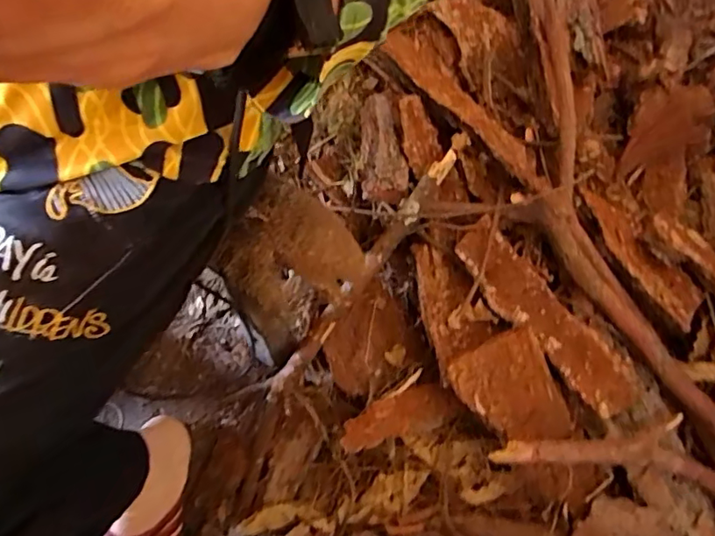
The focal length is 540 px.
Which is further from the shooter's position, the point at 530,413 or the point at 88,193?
the point at 530,413

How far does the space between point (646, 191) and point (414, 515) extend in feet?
1.68

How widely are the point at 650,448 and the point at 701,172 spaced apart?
15.28 inches

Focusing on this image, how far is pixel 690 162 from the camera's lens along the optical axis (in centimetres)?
71.8

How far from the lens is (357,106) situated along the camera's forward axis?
73.5cm

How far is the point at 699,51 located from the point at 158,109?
2.534 feet

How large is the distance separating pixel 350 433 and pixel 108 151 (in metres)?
0.40

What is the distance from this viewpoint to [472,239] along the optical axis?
59.6 centimetres

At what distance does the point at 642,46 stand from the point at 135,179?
0.78 metres

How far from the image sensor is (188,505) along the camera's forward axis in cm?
64.7

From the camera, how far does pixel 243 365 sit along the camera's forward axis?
0.69m

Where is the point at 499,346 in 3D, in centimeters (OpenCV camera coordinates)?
(15.3, 8.5, 58.0)

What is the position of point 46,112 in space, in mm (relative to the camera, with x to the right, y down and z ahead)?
(-152, -76, 263)

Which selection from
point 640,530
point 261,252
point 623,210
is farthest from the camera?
point 623,210

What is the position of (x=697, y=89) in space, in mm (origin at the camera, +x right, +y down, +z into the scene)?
(456, -239, 722)

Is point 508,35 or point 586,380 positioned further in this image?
point 508,35

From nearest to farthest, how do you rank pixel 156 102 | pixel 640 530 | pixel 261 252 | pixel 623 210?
pixel 156 102 → pixel 261 252 → pixel 640 530 → pixel 623 210

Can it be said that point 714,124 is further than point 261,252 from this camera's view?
Yes

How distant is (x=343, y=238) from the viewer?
45.1 cm

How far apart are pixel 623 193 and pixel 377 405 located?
414mm

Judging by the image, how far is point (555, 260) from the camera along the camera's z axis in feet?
2.14

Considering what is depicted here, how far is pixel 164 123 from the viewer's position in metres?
0.28

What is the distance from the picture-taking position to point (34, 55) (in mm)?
110
